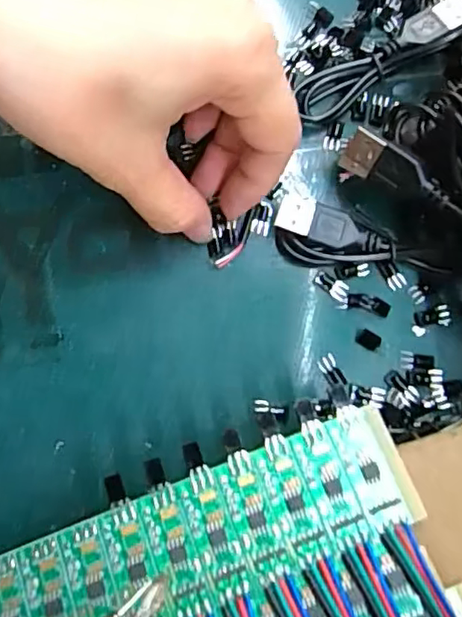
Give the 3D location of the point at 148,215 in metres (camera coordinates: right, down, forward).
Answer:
(-0.028, -0.032, 0.189)

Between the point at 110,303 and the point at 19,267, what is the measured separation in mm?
37

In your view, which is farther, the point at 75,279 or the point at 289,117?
the point at 75,279

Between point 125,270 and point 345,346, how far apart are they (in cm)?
8.6

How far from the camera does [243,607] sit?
182mm

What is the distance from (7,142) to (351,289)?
0.144m

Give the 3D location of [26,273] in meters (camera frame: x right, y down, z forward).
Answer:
(-0.078, -0.014, 0.215)

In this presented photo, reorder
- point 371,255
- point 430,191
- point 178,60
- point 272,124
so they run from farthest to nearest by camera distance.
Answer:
point 371,255, point 430,191, point 272,124, point 178,60

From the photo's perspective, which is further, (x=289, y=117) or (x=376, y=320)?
(x=376, y=320)

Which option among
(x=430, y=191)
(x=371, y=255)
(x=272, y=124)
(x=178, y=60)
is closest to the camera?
(x=178, y=60)

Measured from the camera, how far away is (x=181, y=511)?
0.185m

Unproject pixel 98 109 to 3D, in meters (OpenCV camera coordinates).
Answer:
(-0.035, -0.052, 0.143)

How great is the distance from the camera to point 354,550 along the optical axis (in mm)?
188

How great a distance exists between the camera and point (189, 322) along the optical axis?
0.736 feet

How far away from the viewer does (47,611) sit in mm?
177

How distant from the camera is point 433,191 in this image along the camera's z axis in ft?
0.663

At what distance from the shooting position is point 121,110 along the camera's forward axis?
14.6 cm

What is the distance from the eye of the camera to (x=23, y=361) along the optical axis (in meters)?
0.214

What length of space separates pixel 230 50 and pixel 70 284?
11.3 cm

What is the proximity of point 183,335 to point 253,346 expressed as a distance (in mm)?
26

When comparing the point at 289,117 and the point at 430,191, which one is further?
the point at 430,191

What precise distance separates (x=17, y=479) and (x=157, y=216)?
0.104 m

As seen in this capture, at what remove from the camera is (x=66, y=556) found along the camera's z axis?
0.590ft
